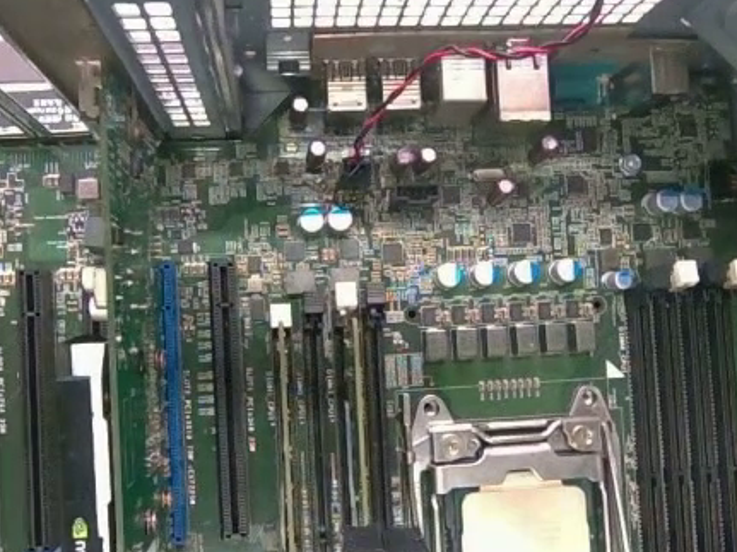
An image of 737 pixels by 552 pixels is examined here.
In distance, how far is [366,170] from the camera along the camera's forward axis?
225 millimetres

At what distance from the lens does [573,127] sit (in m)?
0.25

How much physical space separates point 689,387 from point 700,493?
1.46 inches

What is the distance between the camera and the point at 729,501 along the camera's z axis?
0.783ft

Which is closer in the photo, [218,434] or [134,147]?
[134,147]

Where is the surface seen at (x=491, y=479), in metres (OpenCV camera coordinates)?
(0.041, 0.068, 0.225)

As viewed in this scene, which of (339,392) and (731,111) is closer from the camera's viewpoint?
(339,392)

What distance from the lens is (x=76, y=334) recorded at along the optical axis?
21.8 cm

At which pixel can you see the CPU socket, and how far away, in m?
(530, 528), 0.224 m

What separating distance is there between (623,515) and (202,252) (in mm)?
171

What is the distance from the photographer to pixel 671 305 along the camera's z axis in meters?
0.24

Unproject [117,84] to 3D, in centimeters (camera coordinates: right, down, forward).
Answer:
(-6.2, -4.7, 16.6)

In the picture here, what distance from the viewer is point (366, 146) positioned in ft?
0.77

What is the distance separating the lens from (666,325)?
0.24 metres

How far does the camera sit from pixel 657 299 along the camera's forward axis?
0.785 ft

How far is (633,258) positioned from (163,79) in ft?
0.55

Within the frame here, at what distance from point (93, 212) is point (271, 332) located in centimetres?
7.2

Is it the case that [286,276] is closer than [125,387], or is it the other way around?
[125,387]
